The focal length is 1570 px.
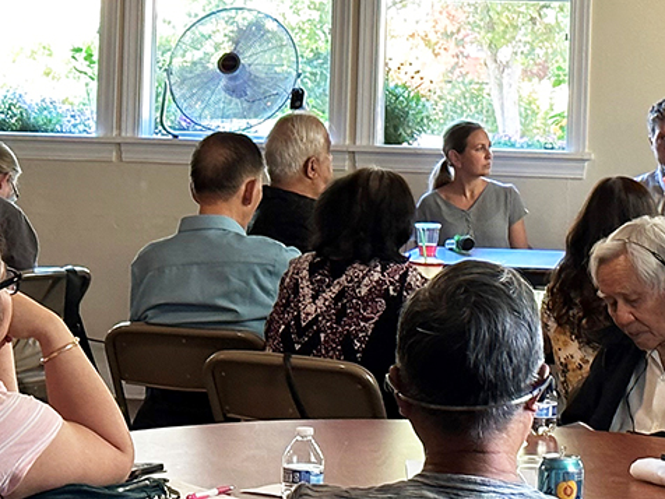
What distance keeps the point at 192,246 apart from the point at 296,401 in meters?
0.86

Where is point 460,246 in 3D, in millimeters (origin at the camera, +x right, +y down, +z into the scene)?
(508, -11, 6249)

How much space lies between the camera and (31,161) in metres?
7.95

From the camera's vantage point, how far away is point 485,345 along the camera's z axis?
5.70ft

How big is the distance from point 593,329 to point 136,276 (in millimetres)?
1491

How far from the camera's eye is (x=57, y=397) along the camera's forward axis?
260 centimetres

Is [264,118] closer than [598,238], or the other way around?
[598,238]

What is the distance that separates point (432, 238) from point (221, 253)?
1599mm

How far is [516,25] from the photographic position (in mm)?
7572

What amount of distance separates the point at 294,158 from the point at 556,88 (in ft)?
7.99

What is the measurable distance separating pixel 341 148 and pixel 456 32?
0.79 m

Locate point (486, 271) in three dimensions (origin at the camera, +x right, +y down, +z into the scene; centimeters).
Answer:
(18, 3, 184)

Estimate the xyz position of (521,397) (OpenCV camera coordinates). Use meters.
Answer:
(0.21, 0.17, 1.75)

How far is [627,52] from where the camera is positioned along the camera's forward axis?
735 centimetres

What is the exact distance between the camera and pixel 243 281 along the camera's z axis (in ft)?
14.6

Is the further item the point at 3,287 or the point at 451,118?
the point at 451,118

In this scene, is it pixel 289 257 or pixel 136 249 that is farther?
pixel 136 249

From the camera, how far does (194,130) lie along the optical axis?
783 centimetres

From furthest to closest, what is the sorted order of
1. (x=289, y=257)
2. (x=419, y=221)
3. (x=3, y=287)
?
(x=419, y=221) → (x=289, y=257) → (x=3, y=287)

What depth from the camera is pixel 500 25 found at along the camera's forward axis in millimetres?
7584

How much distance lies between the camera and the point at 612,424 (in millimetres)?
3279

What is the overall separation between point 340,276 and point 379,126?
12.1 feet

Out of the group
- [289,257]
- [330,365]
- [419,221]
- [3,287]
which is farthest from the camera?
[419,221]
